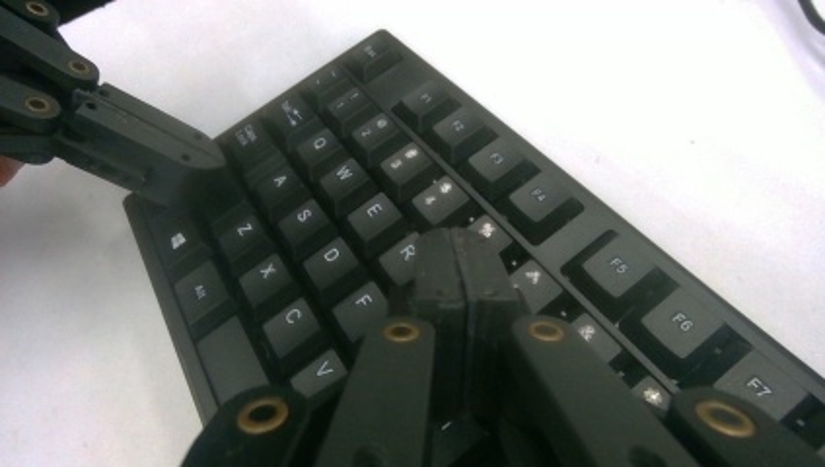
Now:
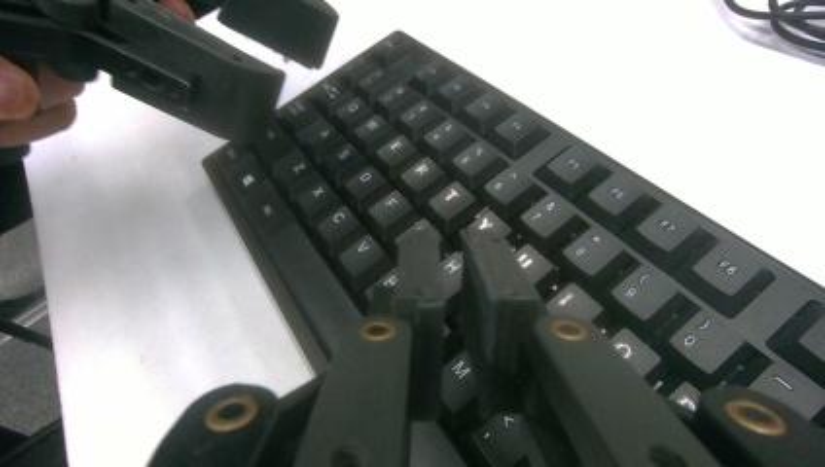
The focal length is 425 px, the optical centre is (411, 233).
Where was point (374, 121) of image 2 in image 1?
[346, 168]
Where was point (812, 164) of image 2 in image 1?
out of view
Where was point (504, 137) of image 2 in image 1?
[522, 212]
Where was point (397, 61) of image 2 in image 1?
[380, 76]
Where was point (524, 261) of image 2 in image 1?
hidden
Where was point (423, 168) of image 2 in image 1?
[409, 250]
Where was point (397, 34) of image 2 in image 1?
[381, 35]
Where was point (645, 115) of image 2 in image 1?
[699, 173]
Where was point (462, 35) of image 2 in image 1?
[463, 37]
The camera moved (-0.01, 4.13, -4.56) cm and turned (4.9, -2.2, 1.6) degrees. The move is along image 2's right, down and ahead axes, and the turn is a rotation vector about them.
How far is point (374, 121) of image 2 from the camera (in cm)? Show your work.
In image 1: (346, 168)
Lens distortion: small
Without the rotation = (346, 168) rotated by (-4.9, 2.2, -1.6) degrees = (362, 207)
Shift in y = 207 - 121 = 86 px
Pixels from centre = 207 - 233 = -26 px
Depth = (focal length * move down - pixels from centre * move ahead) / shift = (425 * 4.13 - (-26) * (-4.56)) / 86 = (1755.25 - 118.56) / 86 = 1636.69 / 86 = 19.0 cm
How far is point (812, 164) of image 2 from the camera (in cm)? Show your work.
In image 1: out of view, so can't triangulate
Depth ~ 15.7 cm
